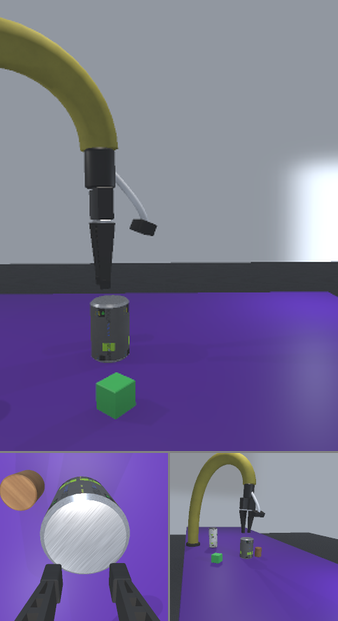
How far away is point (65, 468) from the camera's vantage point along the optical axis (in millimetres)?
218

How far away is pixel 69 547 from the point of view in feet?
0.470

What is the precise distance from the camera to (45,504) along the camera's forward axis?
23.7 centimetres

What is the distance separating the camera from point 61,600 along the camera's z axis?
0.316 metres

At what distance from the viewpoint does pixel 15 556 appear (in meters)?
0.273

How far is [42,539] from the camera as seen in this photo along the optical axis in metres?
0.140

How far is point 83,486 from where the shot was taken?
0.493 ft

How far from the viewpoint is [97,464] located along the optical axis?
0.217 metres

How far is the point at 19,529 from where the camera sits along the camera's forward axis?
25.2 cm
